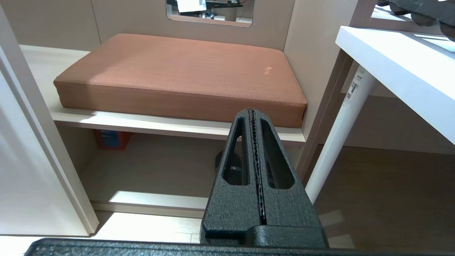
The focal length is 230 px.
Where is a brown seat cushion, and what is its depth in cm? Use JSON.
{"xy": [147, 75], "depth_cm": 63.8}
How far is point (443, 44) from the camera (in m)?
0.40
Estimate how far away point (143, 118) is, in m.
0.63
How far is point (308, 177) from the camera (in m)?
0.70
